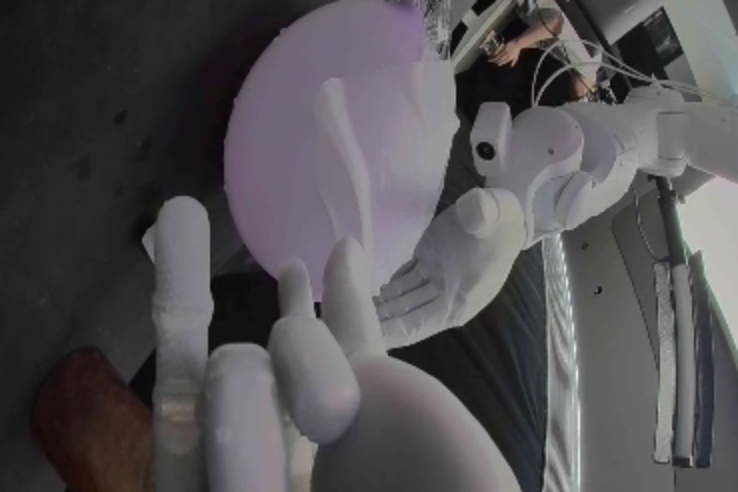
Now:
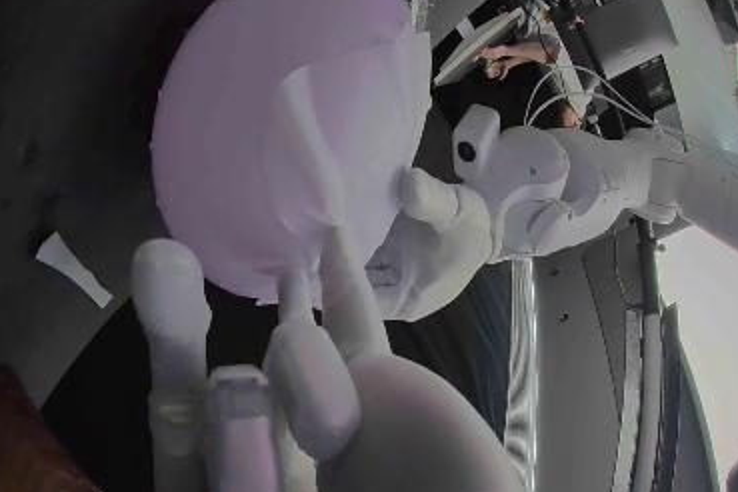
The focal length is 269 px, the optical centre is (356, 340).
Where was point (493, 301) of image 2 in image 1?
[525, 279]
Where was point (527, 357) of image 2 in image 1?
[563, 331]
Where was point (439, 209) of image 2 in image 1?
moved
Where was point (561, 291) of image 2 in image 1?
[592, 262]
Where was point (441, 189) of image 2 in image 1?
moved
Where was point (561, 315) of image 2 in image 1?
[595, 288]
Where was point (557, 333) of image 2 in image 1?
[592, 304]
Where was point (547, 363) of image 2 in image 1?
[584, 334]
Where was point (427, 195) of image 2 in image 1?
moved
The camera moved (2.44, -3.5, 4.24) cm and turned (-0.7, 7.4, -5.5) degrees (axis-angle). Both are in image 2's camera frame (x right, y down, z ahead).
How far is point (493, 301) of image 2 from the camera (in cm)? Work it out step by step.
Same point in image 1: (525, 279)
Lens distortion: too large to triangulate
Depth ≈ 184.3 cm
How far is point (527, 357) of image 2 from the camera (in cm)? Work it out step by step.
Same point in image 1: (563, 331)
Lens distortion: too large to triangulate
Depth ≈ 175.4 cm
